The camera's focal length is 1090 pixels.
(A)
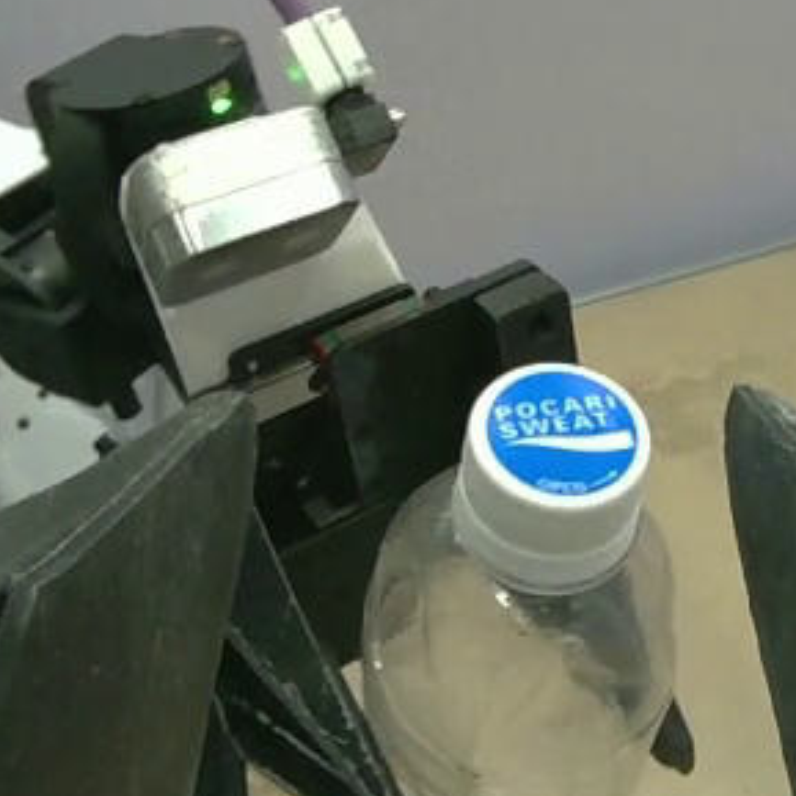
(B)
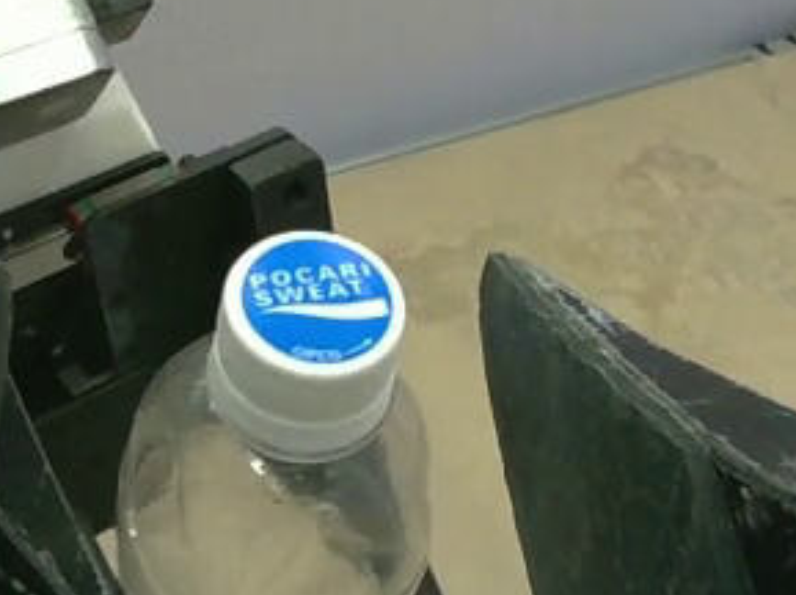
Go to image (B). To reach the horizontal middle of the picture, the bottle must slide right.
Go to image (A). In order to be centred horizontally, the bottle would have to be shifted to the left.
